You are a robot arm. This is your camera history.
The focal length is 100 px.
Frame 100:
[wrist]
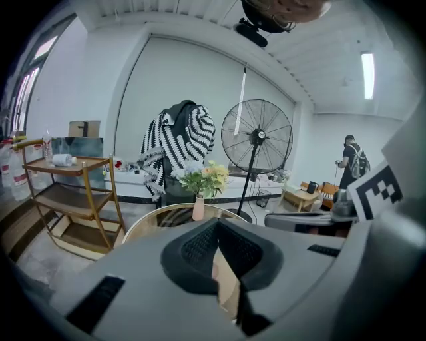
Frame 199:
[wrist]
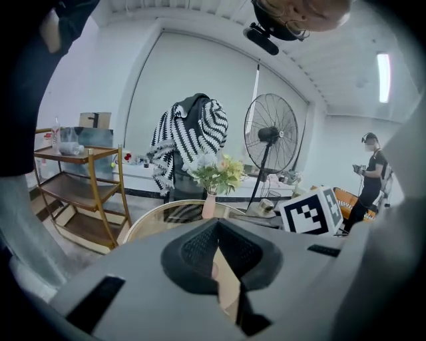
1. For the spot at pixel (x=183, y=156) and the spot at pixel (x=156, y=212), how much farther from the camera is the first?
Around 286 mm deeper.
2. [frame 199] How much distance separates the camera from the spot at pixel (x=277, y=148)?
Its depth is about 917 mm.
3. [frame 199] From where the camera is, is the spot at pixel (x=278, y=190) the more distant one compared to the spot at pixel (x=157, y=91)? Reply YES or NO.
YES
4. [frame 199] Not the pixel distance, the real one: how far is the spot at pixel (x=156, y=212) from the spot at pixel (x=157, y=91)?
~1434 mm
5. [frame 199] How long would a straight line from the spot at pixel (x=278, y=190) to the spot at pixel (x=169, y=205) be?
Estimated: 1986 mm.
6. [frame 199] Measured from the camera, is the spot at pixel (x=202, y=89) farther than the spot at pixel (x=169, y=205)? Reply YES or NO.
YES
